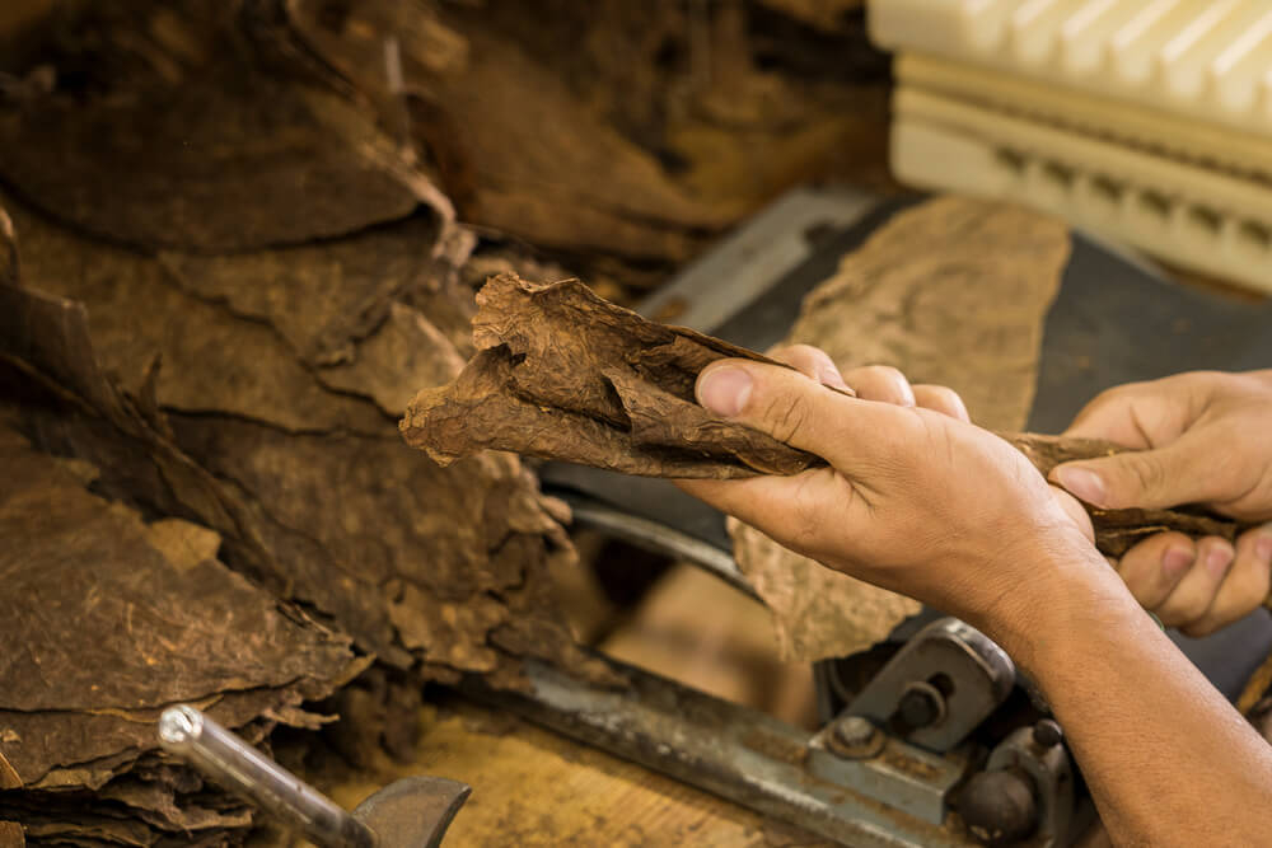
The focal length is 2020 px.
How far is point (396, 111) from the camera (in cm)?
97.2
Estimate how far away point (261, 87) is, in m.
0.967
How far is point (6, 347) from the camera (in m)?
0.817
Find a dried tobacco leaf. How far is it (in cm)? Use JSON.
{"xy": [662, 430], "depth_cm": 67.2}
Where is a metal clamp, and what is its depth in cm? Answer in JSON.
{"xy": [939, 685], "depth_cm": 75.1}
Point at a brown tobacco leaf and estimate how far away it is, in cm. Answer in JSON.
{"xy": [649, 401], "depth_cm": 67.0}
